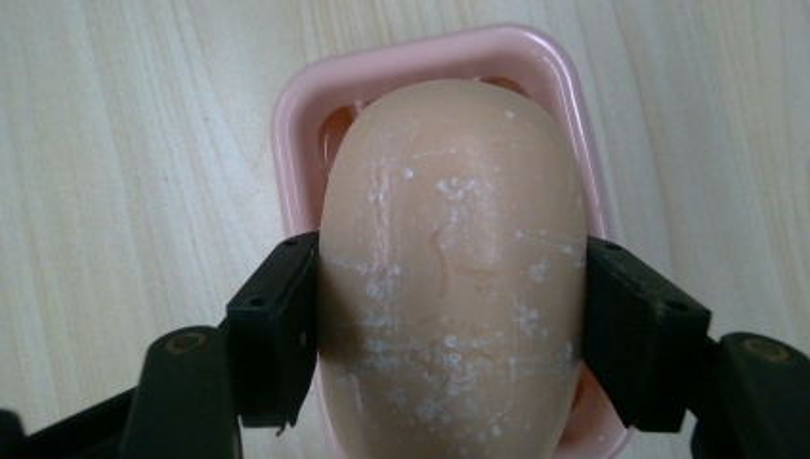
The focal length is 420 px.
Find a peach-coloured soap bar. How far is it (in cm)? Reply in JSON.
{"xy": [451, 276], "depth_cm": 7.2}
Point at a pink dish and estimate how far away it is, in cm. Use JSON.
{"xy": [507, 56], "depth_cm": 11.1}
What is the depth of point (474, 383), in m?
0.069
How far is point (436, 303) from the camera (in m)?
0.072
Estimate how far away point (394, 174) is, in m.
0.075
